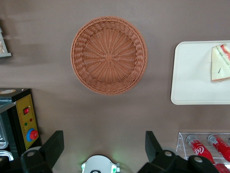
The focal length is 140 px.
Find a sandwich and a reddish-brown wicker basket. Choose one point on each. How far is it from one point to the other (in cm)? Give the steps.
Sandwich: pixel (221, 63), depth ≈ 51.6 cm
Reddish-brown wicker basket: pixel (109, 54), depth ≈ 56.8 cm
Gap in the image plane ≈ 42.2 cm
Depth gap = 56.8 - 51.6 = 5.2 cm
Distance = √(gap in the image plane² + depth gap²) = √(42.2² + 5.2²) = 42.5 cm
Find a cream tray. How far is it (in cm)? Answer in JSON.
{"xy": [190, 79], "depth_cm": 58.9}
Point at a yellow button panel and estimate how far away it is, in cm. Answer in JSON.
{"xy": [21, 119], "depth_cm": 57.1}
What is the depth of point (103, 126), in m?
0.677
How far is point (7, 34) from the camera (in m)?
0.573
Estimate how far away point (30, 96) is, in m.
0.628
